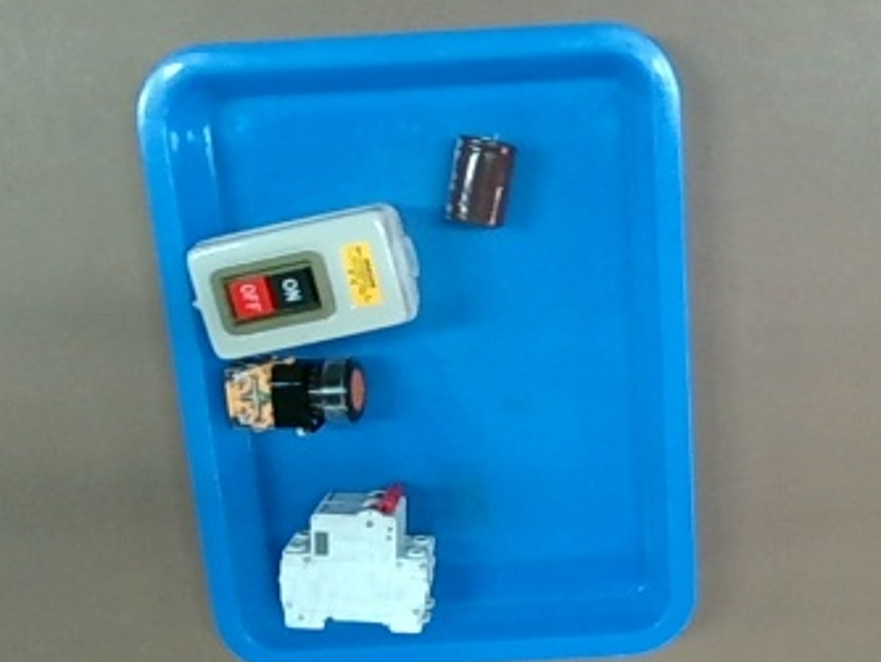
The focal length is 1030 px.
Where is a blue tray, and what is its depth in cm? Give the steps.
Location: (528, 410)
Edge pixels: (174, 363), (688, 335)
Span in the image = √((688 - 174)² + (363 - 335)²) = 515 px
Physical span ≈ 26.2 cm
Depth = focal length · physical span / span in the image = 1030 · 26.2 / 515 = 52.4 cm
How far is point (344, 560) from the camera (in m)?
0.543
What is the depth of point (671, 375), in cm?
53.0
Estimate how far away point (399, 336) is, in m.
0.550
